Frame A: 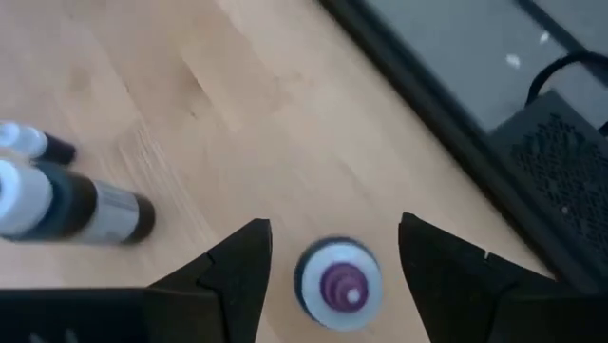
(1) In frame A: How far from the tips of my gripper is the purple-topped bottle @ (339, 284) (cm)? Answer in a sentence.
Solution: The gap is 2.2 cm.
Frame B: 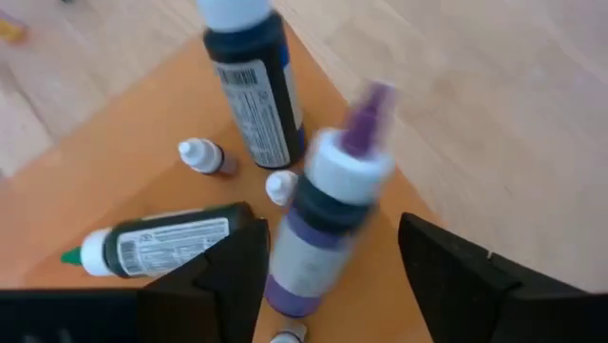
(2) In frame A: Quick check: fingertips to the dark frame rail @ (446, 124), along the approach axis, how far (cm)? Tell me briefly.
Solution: Close to 10.3 cm.
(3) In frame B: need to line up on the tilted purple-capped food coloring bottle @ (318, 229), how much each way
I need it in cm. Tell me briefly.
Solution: 0.6 cm to the left and 0.5 cm down.
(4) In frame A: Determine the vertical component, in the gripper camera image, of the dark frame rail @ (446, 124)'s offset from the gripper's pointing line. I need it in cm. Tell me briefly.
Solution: Roughly 1.5 cm up.
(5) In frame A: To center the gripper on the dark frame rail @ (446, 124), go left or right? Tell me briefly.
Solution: Right!
